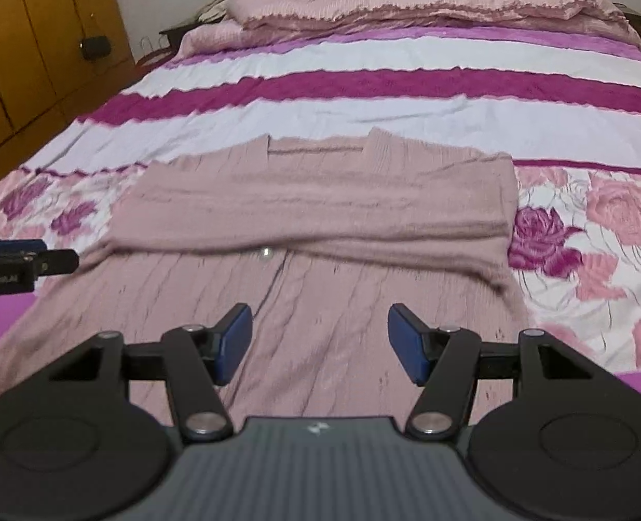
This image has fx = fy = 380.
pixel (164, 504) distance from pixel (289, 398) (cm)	21.4
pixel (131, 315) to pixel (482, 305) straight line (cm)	29.7
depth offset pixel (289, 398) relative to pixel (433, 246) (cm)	-6.9
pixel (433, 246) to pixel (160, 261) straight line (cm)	26.3
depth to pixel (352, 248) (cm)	33.0
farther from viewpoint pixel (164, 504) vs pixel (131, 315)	pixel (131, 315)
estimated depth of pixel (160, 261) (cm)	36.9
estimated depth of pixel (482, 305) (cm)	27.4
